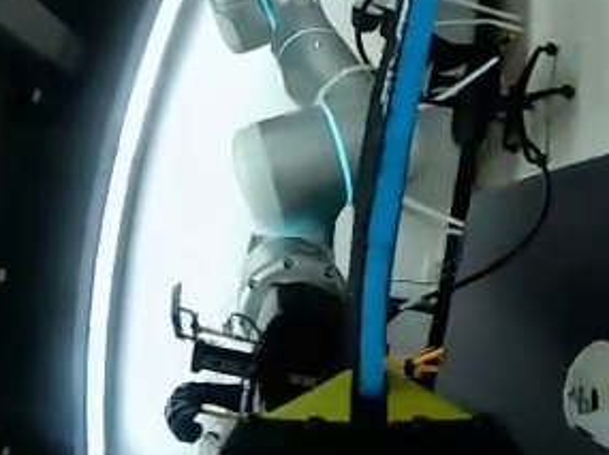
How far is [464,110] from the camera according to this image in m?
2.163

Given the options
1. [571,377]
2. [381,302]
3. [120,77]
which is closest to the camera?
[381,302]

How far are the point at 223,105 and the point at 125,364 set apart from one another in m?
2.186

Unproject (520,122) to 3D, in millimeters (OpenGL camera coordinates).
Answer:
(1144, 562, -2167)

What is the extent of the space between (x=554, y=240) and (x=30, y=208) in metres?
3.518

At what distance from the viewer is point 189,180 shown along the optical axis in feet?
10.807

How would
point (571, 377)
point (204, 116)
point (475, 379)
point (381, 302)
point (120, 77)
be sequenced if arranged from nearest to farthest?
point (381, 302) → point (571, 377) → point (475, 379) → point (120, 77) → point (204, 116)

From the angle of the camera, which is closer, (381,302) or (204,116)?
(381,302)

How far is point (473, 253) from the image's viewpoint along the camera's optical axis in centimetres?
81.9

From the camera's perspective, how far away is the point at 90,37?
3.025 m

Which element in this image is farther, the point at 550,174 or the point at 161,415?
the point at 161,415

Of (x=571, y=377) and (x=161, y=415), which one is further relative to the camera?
(x=161, y=415)

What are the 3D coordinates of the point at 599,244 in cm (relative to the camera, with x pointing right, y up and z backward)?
(30.7, -2.0, -40.0)

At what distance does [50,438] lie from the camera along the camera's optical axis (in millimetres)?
2943

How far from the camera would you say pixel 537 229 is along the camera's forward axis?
1.844 ft

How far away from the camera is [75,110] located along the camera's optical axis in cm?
302.6

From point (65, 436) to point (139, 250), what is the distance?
166.2cm

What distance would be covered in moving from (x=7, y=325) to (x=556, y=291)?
11.864ft

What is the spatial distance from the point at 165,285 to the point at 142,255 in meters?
0.296

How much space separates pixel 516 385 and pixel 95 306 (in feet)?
9.798

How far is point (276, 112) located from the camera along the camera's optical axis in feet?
10.608

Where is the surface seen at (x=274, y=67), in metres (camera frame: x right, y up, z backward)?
(-0.244, 1.195, -3.231)

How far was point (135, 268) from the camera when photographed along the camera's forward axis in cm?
333.5
